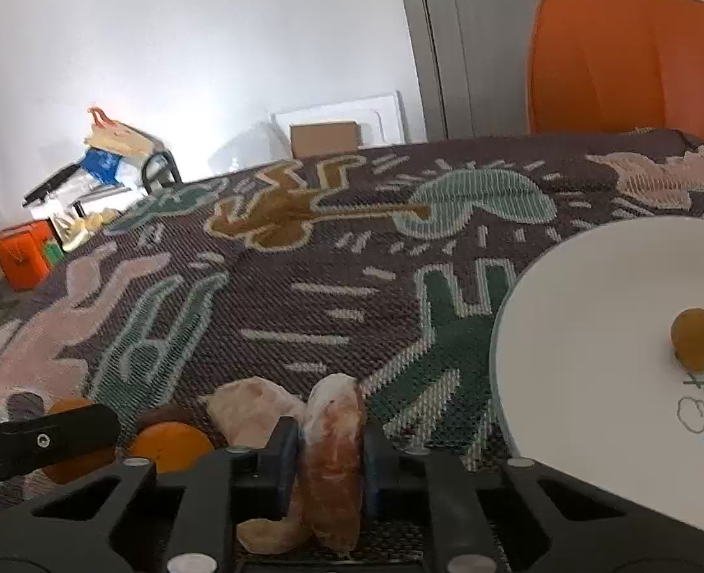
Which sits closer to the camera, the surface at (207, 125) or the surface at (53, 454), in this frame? the surface at (53, 454)
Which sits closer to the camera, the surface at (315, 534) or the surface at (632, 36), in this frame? the surface at (315, 534)
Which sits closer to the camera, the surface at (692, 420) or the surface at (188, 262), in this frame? the surface at (692, 420)
